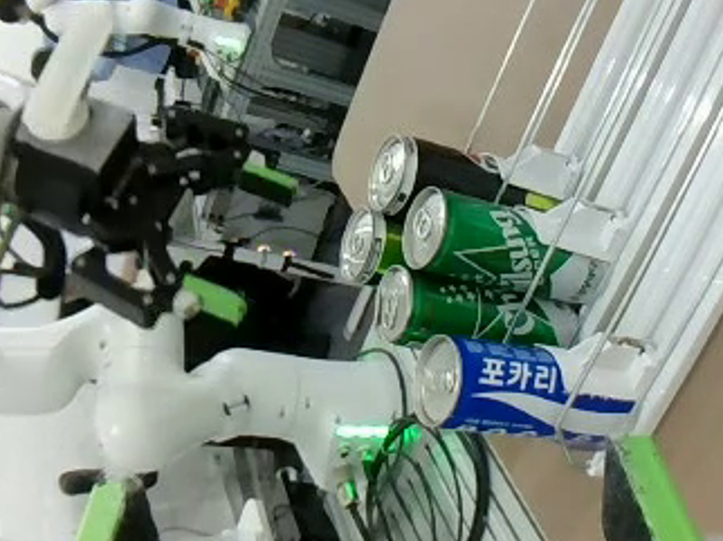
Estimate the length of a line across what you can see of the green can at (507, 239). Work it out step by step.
Real size ≈ 5.2 cm
Edges: (495, 289), (515, 209)
Apparent size = √((515 − 495)² + (289 − 209)²) = 82 px
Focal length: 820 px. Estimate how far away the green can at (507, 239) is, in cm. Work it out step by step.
Distance = focal length × real size / apparent size = 820 × 5.2 / 82 = 52.0 cm
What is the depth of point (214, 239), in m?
3.233
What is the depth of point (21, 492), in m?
3.016
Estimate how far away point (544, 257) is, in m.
0.513
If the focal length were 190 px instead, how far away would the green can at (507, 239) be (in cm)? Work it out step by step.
Distance = focal length × real size / apparent size = 190 × 5.2 / 82 = 12.0 cm
